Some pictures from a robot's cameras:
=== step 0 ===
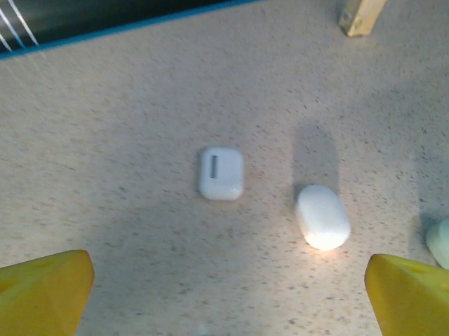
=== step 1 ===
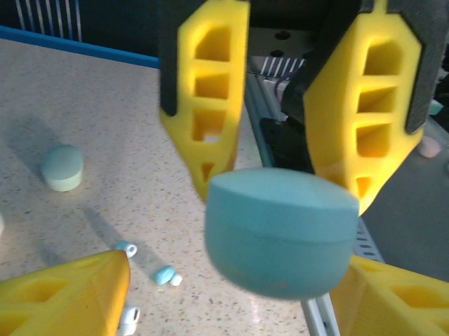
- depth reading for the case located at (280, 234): 2.2 in
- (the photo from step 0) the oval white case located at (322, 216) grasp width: 1.7 in
